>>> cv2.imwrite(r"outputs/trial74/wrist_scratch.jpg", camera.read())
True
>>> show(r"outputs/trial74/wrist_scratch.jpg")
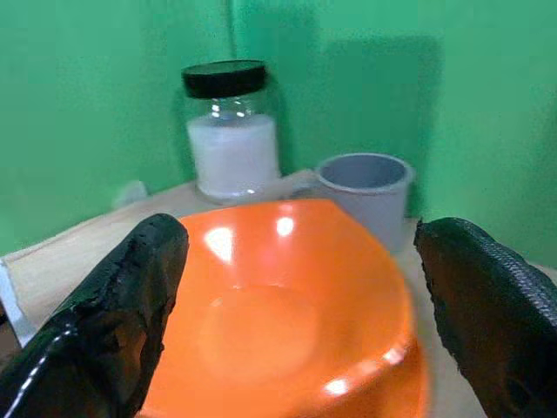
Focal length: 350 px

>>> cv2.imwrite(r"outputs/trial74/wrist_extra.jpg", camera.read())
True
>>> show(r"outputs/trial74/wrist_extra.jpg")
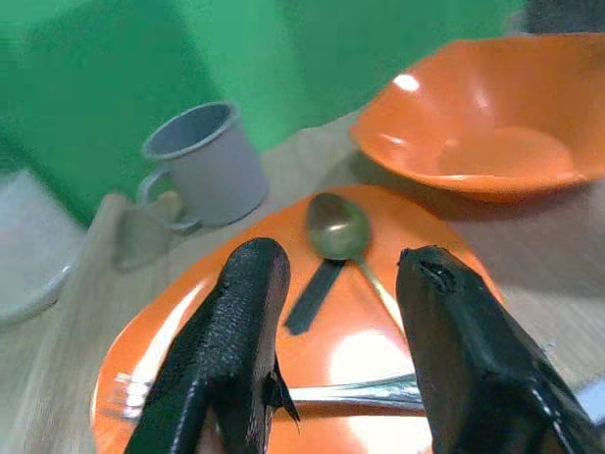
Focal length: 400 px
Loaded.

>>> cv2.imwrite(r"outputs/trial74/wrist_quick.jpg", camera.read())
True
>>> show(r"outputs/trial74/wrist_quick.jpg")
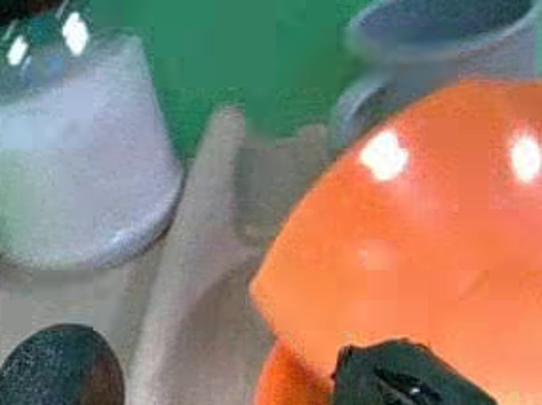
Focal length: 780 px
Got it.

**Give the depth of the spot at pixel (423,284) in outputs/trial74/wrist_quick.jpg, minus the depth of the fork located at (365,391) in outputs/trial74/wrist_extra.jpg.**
117 mm

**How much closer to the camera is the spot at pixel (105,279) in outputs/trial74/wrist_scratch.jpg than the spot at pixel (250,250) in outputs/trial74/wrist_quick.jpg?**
315 mm

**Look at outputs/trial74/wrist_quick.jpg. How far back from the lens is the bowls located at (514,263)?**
About 318 mm

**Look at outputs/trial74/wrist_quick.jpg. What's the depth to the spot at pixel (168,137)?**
About 422 mm

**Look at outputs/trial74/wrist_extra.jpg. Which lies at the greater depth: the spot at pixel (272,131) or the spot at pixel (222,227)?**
The spot at pixel (272,131)

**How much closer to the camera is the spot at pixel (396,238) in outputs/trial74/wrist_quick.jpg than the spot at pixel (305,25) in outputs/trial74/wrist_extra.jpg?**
54 mm

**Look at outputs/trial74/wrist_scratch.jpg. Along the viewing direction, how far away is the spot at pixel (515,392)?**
About 63 mm

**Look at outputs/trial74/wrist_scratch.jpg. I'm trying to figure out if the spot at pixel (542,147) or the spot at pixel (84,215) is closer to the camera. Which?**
The spot at pixel (542,147)

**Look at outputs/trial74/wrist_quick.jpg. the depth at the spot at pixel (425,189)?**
About 320 mm

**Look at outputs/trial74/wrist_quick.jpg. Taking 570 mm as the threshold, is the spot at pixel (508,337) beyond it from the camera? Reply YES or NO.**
NO

